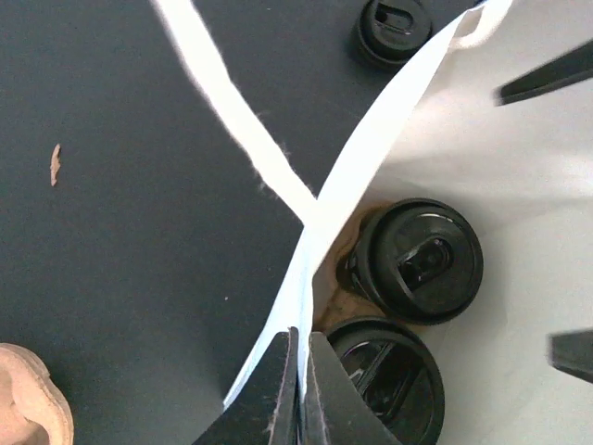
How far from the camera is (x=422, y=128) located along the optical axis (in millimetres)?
227

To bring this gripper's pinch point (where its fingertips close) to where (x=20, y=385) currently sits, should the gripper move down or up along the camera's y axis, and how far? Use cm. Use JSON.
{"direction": "down", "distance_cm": 6.9}

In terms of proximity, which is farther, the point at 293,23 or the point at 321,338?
the point at 293,23

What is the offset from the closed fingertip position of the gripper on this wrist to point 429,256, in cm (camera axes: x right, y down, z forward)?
(8.5, -1.3, 14.1)

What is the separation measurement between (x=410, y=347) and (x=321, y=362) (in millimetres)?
167

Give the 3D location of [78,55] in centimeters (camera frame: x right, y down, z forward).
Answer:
(-21.9, -17.0, 35.9)

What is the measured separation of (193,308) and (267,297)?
0.214 ft

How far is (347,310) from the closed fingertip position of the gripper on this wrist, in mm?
220

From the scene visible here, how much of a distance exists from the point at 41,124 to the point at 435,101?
0.34 meters

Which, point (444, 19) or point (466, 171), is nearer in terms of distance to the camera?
point (466, 171)

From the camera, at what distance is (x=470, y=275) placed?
9.25 inches

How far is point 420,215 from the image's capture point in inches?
9.49

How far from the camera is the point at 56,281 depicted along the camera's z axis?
0.30 metres

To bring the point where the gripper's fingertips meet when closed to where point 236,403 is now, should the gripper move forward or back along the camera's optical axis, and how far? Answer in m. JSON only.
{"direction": "back", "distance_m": 0.038}

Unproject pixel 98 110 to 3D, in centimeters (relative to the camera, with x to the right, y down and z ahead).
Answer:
(-19.2, -11.0, 34.8)

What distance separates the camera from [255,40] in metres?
0.40

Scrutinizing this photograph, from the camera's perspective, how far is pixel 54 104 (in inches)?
13.44

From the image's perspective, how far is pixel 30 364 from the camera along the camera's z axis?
0.761 ft

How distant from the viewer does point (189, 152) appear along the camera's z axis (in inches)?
13.94

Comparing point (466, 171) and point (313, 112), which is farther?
point (313, 112)

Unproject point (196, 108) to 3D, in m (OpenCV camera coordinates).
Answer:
(-0.102, -0.119, 0.368)

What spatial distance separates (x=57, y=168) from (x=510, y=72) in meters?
0.36

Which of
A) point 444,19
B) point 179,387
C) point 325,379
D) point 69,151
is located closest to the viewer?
point 325,379

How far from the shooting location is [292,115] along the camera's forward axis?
0.39m

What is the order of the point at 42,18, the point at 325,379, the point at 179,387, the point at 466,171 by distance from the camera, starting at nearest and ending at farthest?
the point at 325,379 < the point at 466,171 < the point at 179,387 < the point at 42,18

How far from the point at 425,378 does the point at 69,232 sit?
30.4 cm

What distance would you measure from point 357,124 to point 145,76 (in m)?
0.23
